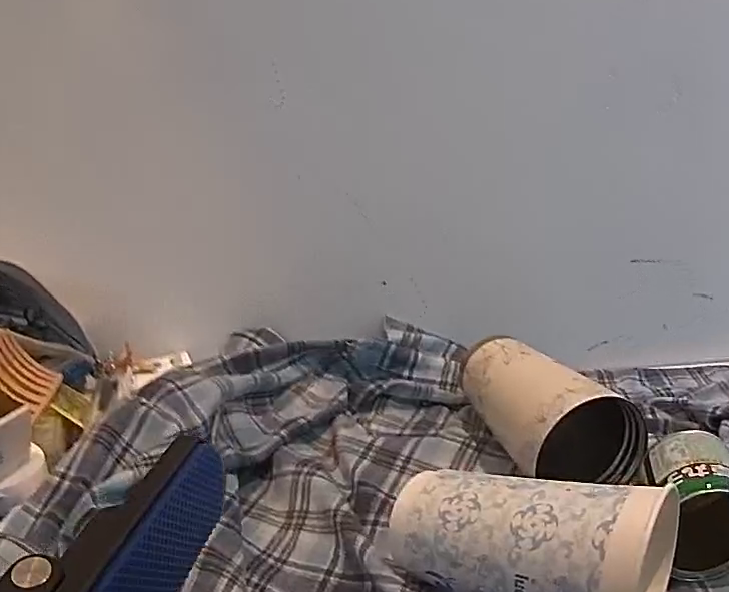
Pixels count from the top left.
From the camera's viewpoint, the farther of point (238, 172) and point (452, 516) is point (238, 172).
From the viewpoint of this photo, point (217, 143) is 550 mm away.
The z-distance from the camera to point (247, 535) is 360 mm.
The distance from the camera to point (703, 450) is 306 mm.
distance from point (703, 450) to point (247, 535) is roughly 278 mm
